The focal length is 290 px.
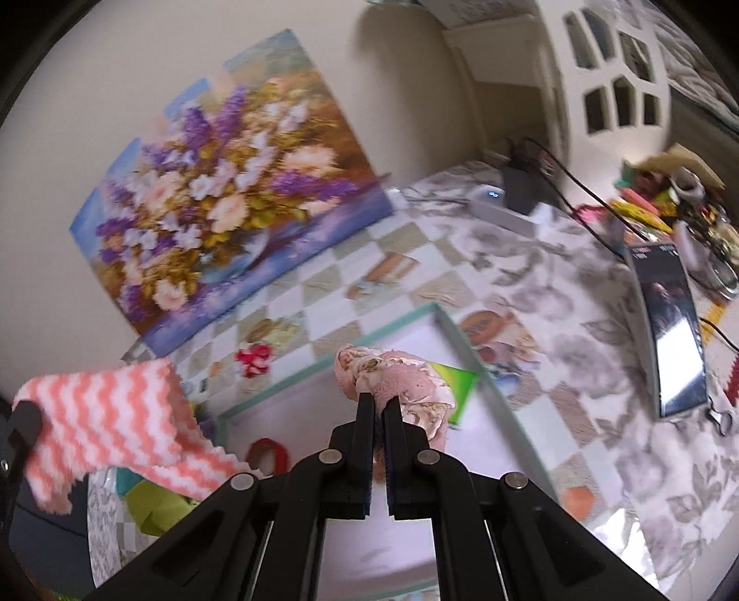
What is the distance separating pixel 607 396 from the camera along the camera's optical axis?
0.180 meters

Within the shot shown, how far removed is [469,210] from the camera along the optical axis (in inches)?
15.12

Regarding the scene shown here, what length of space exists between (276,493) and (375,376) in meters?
0.074

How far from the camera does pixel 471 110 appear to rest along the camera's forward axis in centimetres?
42.3

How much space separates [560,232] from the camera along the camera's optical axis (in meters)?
0.298

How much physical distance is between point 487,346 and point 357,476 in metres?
0.219

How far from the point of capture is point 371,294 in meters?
0.359

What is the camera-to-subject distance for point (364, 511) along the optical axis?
2.62 inches

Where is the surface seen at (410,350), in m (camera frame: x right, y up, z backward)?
(0.037, -0.025, -0.288)

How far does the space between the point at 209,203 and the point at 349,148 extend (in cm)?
24.7

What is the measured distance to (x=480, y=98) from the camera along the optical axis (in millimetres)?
397

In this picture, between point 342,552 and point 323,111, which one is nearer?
point 342,552

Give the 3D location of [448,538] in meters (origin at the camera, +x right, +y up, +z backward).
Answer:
(0.016, -0.046, -0.047)

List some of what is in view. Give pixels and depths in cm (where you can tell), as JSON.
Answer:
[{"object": "bunched pink floral fabric", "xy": [397, 375], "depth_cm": 12.9}, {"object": "pink-and-white zigzag cloth", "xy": [106, 416]}]

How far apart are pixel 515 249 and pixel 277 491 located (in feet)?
1.134

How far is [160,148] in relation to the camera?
30.8cm

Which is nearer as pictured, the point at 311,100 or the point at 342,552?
the point at 342,552

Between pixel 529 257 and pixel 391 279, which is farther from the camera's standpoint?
pixel 391 279
